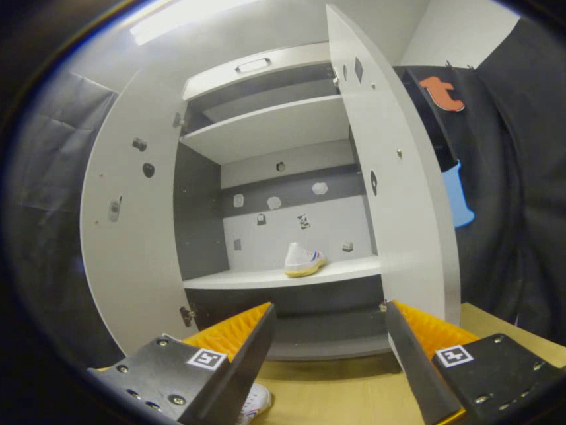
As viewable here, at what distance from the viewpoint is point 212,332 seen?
0.320ft

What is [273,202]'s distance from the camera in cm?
73.3

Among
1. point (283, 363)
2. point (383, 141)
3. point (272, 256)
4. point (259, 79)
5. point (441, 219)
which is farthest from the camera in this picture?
point (272, 256)

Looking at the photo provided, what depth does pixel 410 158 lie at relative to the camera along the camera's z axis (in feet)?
0.447

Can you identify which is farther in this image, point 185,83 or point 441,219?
point 185,83

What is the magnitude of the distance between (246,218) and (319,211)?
26.5 cm

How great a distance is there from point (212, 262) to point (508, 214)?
3.863ft

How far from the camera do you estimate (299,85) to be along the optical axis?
0.581 metres

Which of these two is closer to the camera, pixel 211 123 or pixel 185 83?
pixel 185 83

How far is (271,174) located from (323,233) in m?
0.305

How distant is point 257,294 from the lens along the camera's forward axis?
0.666 metres

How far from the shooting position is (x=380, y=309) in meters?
0.485

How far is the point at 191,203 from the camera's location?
599 mm

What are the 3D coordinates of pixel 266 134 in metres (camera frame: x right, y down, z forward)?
(-0.062, -0.278, 0.628)

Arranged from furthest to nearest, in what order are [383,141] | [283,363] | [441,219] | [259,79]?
[259,79] > [283,363] > [383,141] > [441,219]

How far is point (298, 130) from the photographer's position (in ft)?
2.042

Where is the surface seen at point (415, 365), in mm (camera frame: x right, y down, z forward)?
(55, 82, 58)

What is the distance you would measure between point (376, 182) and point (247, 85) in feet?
1.835

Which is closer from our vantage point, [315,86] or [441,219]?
[441,219]

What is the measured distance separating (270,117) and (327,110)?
15.9 cm

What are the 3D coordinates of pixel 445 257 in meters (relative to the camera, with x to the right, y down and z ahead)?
(0.104, 0.034, 0.104)

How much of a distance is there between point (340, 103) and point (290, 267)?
48.1cm

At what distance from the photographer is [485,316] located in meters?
0.378
